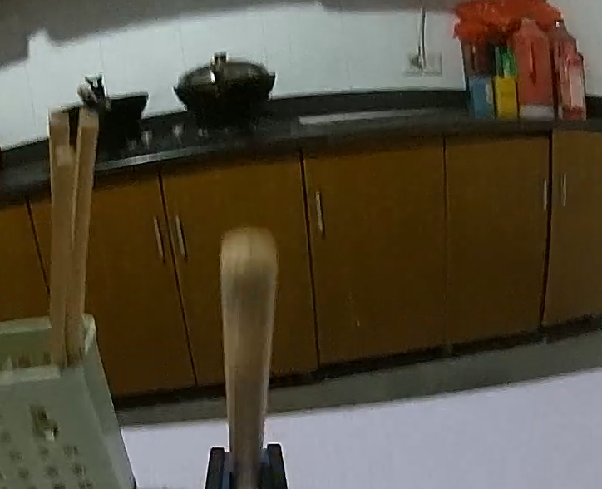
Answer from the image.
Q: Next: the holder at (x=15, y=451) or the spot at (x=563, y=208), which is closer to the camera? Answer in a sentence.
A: The nearer one is the holder at (x=15, y=451).
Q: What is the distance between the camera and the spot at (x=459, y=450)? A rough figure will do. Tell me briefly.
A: Roughly 0.4 meters from the viewpoint.
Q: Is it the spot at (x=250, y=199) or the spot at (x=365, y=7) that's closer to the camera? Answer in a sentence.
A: I'd say the spot at (x=250, y=199).
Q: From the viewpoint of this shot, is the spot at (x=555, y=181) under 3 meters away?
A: yes
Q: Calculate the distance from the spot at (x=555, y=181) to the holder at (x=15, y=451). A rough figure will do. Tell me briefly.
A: Looks like 1.7 meters.
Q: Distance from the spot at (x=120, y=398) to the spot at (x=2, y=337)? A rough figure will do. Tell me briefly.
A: Straight line: 1.4 meters.
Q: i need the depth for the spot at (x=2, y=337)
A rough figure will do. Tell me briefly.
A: Roughly 0.3 meters from the viewpoint.
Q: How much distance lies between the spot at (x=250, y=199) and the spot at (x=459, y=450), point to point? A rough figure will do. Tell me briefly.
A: Approximately 1.1 meters.
